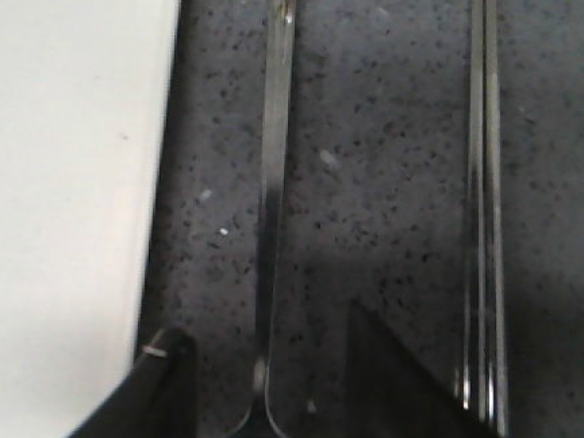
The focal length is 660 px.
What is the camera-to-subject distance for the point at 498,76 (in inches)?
8.02

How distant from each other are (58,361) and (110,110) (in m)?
0.071

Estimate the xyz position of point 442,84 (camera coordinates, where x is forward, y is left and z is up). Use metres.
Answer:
(0.202, -0.045, 0.041)

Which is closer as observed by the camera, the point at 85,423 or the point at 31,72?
the point at 85,423

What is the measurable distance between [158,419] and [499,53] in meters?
0.163

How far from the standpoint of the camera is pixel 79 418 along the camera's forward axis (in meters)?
0.178

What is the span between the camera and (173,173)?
190 mm

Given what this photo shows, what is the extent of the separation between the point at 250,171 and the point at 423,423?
12.0 cm

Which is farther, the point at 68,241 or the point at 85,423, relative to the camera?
the point at 68,241

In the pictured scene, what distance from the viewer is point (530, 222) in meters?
0.200

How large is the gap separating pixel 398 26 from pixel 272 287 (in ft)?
0.287

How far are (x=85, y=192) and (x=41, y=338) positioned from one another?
41mm

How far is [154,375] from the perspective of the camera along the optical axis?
95mm

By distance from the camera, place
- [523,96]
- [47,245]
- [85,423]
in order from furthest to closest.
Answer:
[523,96]
[47,245]
[85,423]

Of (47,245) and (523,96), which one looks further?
(523,96)

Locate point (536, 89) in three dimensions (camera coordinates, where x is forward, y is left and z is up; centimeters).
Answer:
(20.5, -7.4, 3.9)

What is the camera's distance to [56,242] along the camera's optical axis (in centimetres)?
18.3

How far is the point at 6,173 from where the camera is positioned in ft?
0.601

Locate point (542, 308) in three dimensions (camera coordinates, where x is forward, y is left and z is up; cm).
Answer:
(19.8, -7.2, -2.6)

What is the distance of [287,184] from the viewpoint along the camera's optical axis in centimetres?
19.4

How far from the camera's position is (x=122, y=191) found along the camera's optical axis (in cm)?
18.6

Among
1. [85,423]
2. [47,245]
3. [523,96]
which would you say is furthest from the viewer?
[523,96]
